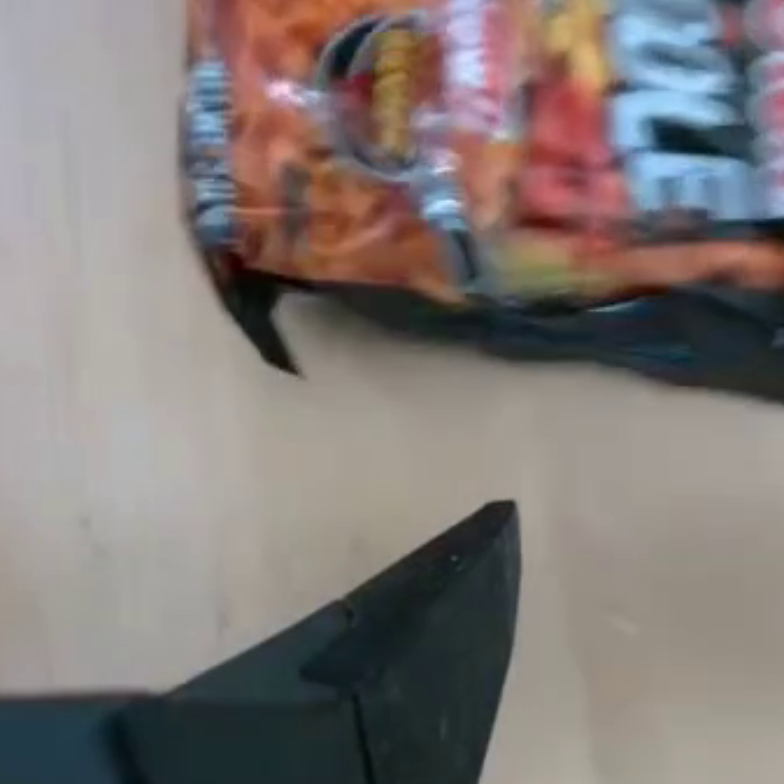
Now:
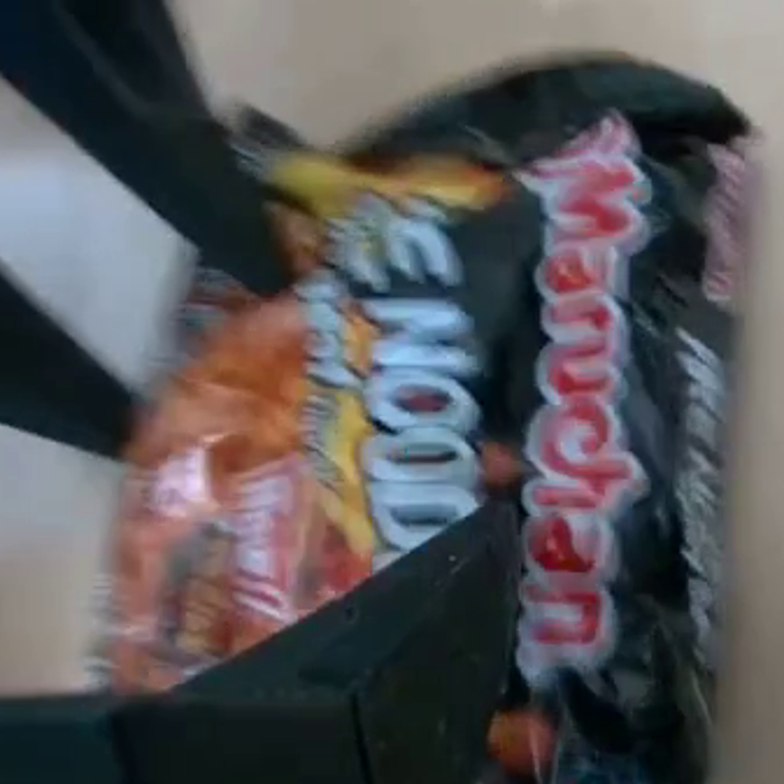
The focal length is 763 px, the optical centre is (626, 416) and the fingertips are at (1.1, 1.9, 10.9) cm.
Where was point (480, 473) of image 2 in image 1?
[719, 33]
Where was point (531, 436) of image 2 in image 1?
[765, 7]
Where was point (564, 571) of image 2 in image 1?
out of view
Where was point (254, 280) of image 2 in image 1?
out of view
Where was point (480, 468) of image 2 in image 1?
[719, 28]
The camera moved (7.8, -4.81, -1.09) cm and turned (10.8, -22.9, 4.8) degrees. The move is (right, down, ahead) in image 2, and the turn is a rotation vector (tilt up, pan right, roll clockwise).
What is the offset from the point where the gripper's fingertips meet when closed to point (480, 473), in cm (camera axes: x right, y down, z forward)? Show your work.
Same point in image 1: (719, 33)
Lens distortion: small
Corrected for the turn = (719, 33) rotated by (-10.8, 22.9, -4.8) degrees = (1012, 145)
Shift in x = 1012 - 480 = 532 px
Pixels from centre = 1012 - 626 = 386 px
Depth = (focal length * move right - pixels from centre * move ahead) / shift = (763 * 7.8 - 386 * (-1.09)) / 532 = (5951.4 - (-420.74)) / 532 = 6372.14 / 532 = 12.0 cm
Right of the camera = (x - centre x) * depth / focal length = (480 - 626) * 12.0 / 763 = -2.3 cm
Down from the camera = (y - centre y) * depth / focal length = (473 - 416) * 12.0 / 763 = 0.9 cm
From the fingertips = (right, down, depth) - fingertips = (-2.3, 0.9, 12.0) - (1.1, 1.9, 10.9) = (-3.4, -1.0, 1.1) cm
Would the fingertips close on that exact spot? maybe
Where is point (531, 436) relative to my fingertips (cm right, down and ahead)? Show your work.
Same point in image 1: (765, 7)
Lens distortion: small
Corrected for the turn = (765, 7) rotated by (-10.8, 22.9, -4.8) degrees = (1062, 108)
Shift in x = 1062 - 531 = 531 px
Pixels from centre = 1062 - 626 = 436 px
Depth = (focal length * move right - pixels from centre * move ahead) / shift = (763 * 7.8 - 436 * (-1.09)) / 531 = (5951.4 - (-475.24)) / 531 = 6426.64 / 531 = 12.1 cm
Right of the camera = (x - centre x) * depth / focal length = (531 - 626) * 12.1 / 763 = -1.5 cm
Down from the camera = (y - centre y) * depth / focal length = (436 - 416) * 12.1 / 763 = 0.3 cm
From the fingertips = (right, down, depth) - fingertips = (-1.5, 0.3, 12.1) - (1.1, 1.9, 10.9) = (-2.6, -1.6, 1.2) cm
Would the fingertips close on that exact spot? no
